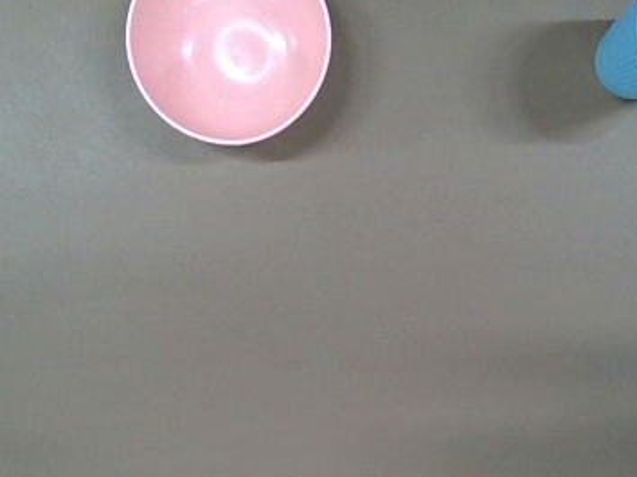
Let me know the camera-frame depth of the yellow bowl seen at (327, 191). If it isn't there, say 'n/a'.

n/a

